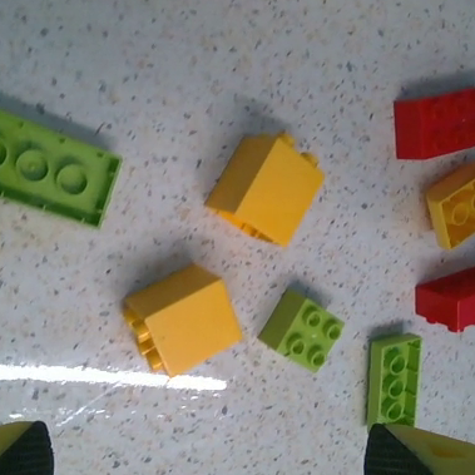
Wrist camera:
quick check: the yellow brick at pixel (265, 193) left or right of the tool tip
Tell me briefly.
right
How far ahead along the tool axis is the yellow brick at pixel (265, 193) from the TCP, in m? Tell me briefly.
Still 0.135 m.
